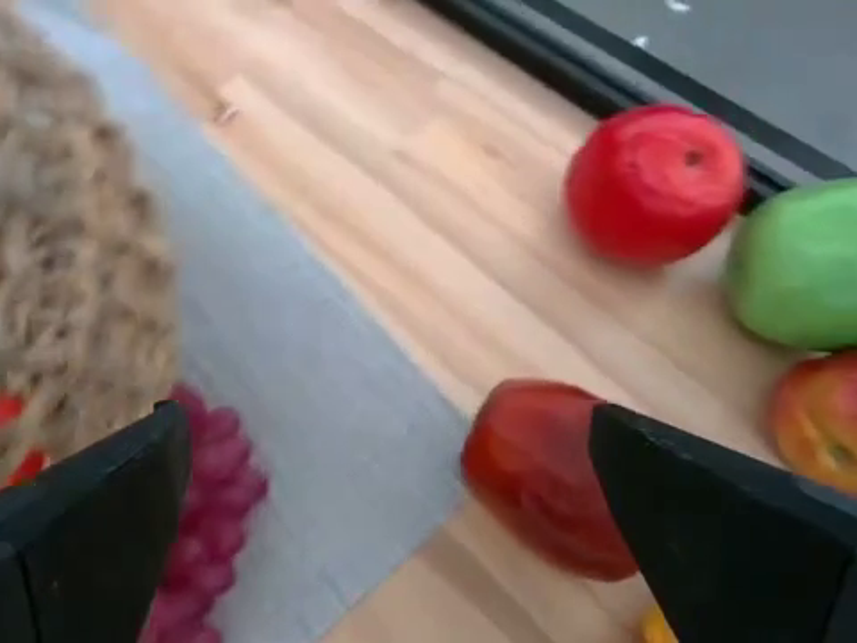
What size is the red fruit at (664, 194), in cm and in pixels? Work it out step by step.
Real size ≈ 7.7 cm
Endpoints: (599, 129), (710, 241)
Size in pixels = sqrt((710 - 599)^2 + (241 - 129)^2) = 158 px
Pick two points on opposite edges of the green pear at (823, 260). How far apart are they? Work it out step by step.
Real size ≈ 7.6 cm
Endpoints: (823, 183), (823, 349)
Size in pixels = 349 - 183 = 166 px
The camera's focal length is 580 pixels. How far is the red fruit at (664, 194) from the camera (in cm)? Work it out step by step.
Depth = focal length * real size / size in pixels = 580 * 7.7 / 158 = 28.3 cm
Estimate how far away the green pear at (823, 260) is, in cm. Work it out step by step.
Depth = focal length * real size / size in pixels = 580 * 7.6 / 166 = 26.6 cm
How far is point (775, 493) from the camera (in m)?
0.07
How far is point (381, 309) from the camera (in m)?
0.32
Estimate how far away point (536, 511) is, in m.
0.22
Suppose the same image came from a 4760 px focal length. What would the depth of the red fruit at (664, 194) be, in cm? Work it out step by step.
Depth = focal length * real size / size in pixels = 4760 * 7.7 / 158 = 232.0 cm
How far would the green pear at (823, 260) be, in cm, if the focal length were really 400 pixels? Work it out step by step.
Depth = focal length * real size / size in pixels = 400 * 7.6 / 166 = 18.3 cm
